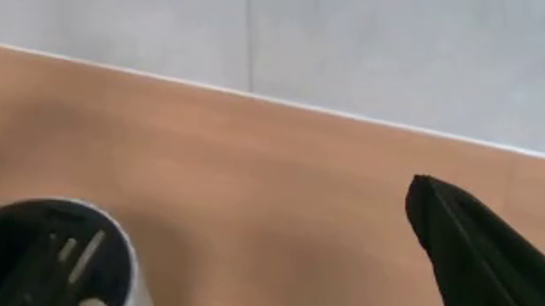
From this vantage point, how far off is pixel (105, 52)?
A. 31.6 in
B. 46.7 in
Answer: A.
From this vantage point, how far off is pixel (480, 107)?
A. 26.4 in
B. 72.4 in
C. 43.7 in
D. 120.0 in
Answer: A.
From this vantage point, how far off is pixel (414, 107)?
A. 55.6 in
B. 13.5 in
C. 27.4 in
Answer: C.
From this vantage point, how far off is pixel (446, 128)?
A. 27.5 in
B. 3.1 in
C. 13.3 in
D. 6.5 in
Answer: A.
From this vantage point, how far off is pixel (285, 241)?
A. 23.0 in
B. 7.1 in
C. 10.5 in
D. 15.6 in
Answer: A.
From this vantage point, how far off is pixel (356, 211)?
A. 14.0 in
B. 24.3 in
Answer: B.
